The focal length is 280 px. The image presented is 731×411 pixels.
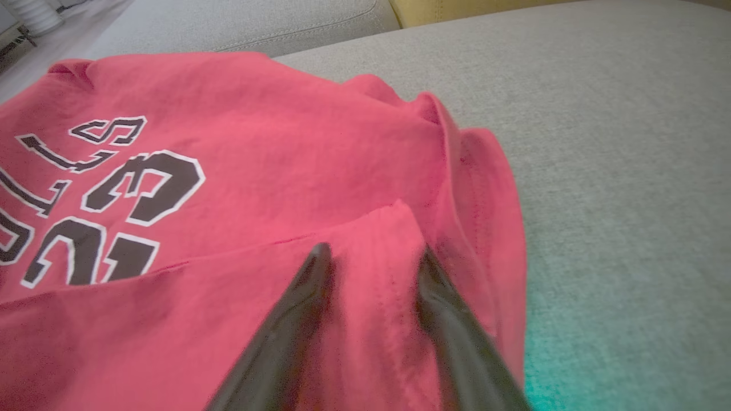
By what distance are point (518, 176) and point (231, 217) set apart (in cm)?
13.3

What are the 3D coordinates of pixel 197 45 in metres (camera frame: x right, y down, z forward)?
(-0.239, -0.262, 0.390)

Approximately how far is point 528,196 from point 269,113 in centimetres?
12.9

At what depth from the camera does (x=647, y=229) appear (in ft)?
0.354

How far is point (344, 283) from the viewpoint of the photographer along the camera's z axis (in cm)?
10.0

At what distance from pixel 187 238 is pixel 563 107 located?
8.03 inches

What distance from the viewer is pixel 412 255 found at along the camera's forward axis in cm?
9.7

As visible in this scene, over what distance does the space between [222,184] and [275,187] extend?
2.9cm

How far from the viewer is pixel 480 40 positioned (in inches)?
8.43

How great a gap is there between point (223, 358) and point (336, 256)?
5.2 centimetres

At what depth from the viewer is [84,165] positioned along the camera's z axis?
17.4cm

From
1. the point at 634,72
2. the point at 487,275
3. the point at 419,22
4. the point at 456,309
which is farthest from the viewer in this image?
the point at 419,22

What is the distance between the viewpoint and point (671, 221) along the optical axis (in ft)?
0.356

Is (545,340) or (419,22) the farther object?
(419,22)

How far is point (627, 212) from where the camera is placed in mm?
113

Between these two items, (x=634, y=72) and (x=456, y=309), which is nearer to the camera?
(x=456, y=309)

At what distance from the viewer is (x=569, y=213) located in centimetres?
11.5

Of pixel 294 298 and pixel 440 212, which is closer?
pixel 294 298

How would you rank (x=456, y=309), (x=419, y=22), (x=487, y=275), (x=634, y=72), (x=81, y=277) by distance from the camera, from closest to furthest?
(x=456, y=309), (x=487, y=275), (x=81, y=277), (x=634, y=72), (x=419, y=22)

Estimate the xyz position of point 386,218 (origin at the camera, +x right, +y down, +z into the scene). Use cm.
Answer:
(0.8, -0.4, 11.0)

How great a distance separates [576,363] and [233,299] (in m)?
0.121

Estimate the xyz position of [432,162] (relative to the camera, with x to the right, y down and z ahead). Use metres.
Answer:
(0.027, -0.027, 0.113)

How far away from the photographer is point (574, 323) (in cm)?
9.4
